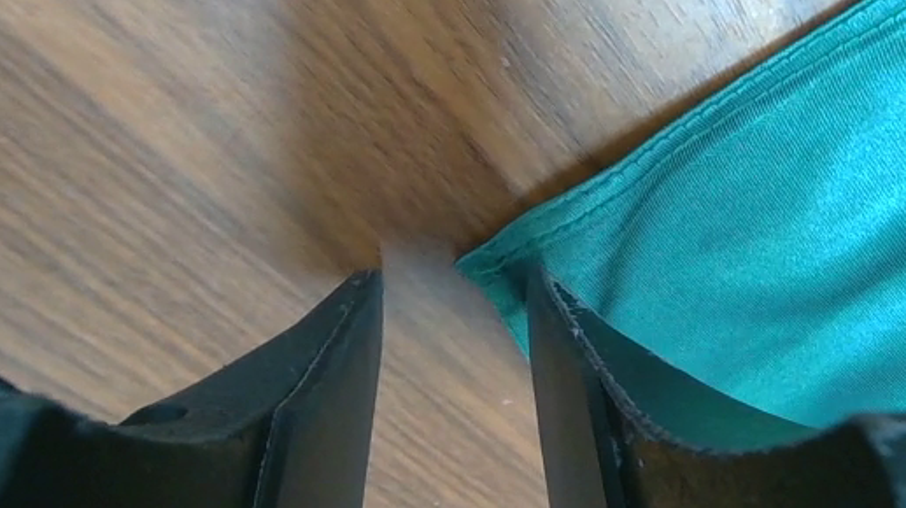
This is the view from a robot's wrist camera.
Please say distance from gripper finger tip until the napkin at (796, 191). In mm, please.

approx. 74 millimeters

